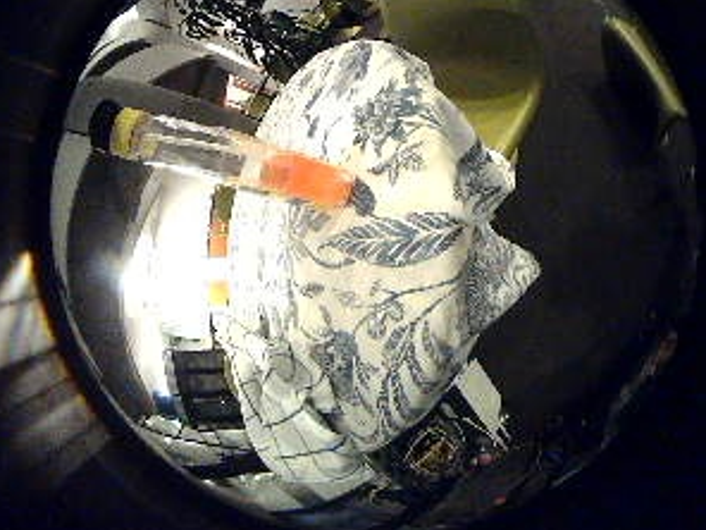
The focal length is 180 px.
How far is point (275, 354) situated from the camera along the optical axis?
210 mm

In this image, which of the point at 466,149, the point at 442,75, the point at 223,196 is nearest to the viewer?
the point at 466,149

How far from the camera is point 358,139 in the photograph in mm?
133

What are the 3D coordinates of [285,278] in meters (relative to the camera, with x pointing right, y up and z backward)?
(-0.091, -0.020, -0.241)

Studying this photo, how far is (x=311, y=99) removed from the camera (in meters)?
0.208

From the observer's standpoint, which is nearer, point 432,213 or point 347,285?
point 432,213

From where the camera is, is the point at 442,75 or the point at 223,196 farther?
the point at 223,196

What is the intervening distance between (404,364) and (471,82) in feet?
1.914

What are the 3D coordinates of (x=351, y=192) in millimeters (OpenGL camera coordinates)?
(-2, 60, -141)

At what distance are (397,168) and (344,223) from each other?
0.063 m

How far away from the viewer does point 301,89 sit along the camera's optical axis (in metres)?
0.245

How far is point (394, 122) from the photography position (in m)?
0.104

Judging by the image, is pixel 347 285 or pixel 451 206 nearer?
pixel 451 206

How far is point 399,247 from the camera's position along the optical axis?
0.111 meters

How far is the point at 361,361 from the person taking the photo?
14.3cm

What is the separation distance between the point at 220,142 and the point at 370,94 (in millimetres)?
140

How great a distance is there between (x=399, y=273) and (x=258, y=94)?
10.719ft

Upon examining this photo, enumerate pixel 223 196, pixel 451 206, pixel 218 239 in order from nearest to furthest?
pixel 451 206 < pixel 223 196 < pixel 218 239

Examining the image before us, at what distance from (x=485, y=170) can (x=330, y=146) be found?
208 millimetres

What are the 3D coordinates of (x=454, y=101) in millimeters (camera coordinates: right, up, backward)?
(266, 419, -293)

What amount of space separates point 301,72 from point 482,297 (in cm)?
55.3

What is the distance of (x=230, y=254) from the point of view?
0.661 metres

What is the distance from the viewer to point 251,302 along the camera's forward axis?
376 mm
